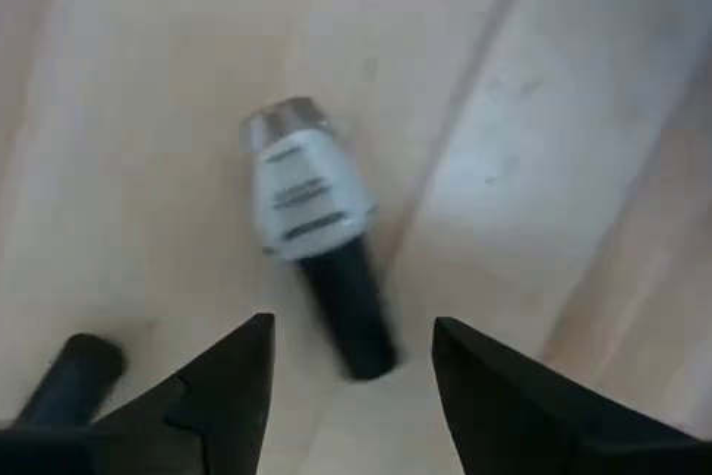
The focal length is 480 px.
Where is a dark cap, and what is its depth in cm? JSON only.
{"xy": [75, 373], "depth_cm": 11.1}
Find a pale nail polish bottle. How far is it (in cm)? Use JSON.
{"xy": [306, 186], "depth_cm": 9.8}
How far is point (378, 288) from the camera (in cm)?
11.4
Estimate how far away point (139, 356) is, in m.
0.118
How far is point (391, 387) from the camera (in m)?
0.119
